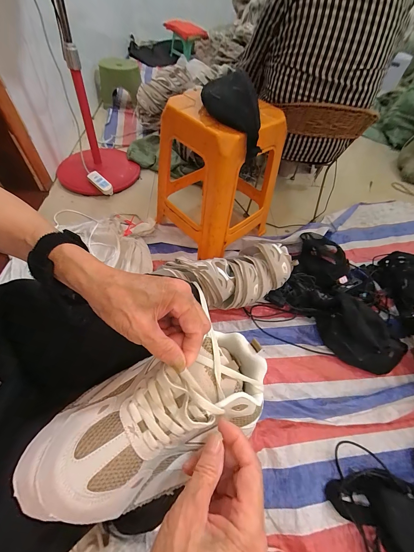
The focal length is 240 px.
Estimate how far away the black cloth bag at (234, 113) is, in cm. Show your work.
Edge pixels: (216, 78), (255, 156)
True size ≈ 24.6 cm
Size in the image = √((255 - 216)² + (156 - 78)²) = 87 px
Distance = focal length × true size / size in the image = 240 × 24.6 / 87 = 67.9 cm
